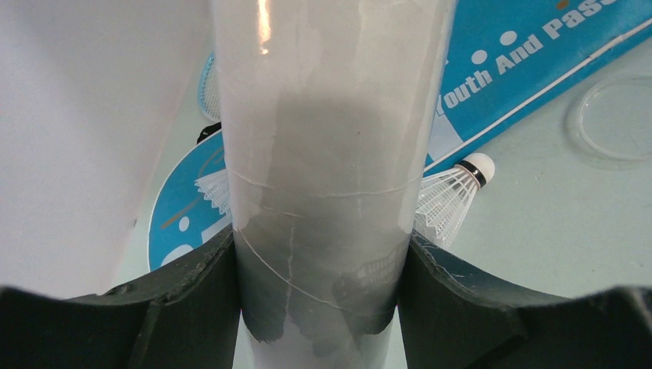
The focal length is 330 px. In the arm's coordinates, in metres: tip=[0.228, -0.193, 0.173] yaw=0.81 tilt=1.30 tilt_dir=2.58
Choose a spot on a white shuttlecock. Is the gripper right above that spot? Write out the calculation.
White shuttlecock: at (449, 188)
Spot straight below the gripper: (439, 262)
Error right in the picture ≈ 0.025 m
Error up in the picture ≈ 0.049 m
Picture right, in the arm's axes = (cos(yaw), sin(yaw)) = (cos(0.81), sin(0.81)) = (0.689, 0.724)
Picture up, in the arm's axes = (-sin(yaw), cos(yaw)) = (-0.724, 0.689)
Move = error right · picture right + error up · picture up = 0.025 · (0.689, 0.724) + 0.049 · (-0.724, 0.689) = (-0.018, 0.052) m
New position = tip + move = (0.228, -0.193) + (-0.018, 0.052) = (0.210, -0.141) m
Length of the move = √((-0.018)² + 0.052²) = 0.055 m
Lined up (within 0.02 m)? 0.055 ≥ 0.02, so no
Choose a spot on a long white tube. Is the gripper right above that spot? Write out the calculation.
Long white tube: at (331, 64)
Spot straight below the gripper: (439, 262)
Error right in the picture ≈ 0.055 m (measured in the arm's xy plane; from this camera angle, the point appears left of the landing spot)
Error up in the picture ≈ 0.011 m
Picture right, in the arm's axes = (cos(yaw), sin(yaw)) = (cos(0.81), sin(0.81)) = (0.689, 0.724)
Picture up, in the arm's axes = (-sin(yaw), cos(yaw)) = (-0.724, 0.689)
Move = error right · picture right + error up · picture up = 0.055 · (0.689, 0.724) + 0.011 · (-0.724, 0.689) = (0.030, 0.047) m
New position = tip + move = (0.228, -0.193) + (0.030, 0.047) = (0.258, -0.146) m
Length of the move = √(0.030² + 0.047²) = 0.056 m
Lined up (within 0.02 m)? 0.056 ≥ 0.02, so no
